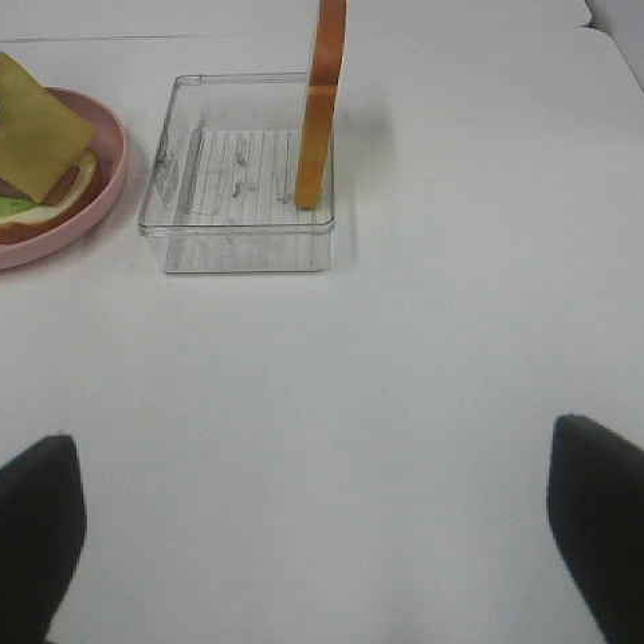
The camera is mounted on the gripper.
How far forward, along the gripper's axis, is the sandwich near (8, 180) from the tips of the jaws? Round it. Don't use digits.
Thirty-nine centimetres
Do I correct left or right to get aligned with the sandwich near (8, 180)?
Left
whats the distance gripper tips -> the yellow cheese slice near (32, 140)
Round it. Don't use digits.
Forty-four centimetres
